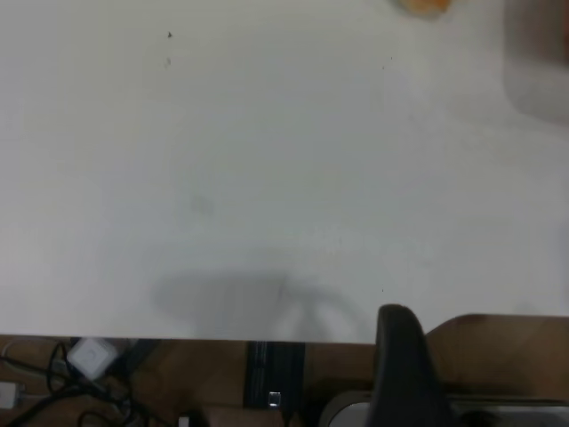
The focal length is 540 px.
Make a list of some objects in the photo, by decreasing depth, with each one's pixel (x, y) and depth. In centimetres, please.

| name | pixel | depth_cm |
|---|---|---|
| black cable | [132, 413] | 106.9 |
| black cable | [49, 373] | 106.1 |
| white plug | [9, 391] | 105.0 |
| white plug | [92, 357] | 101.0 |

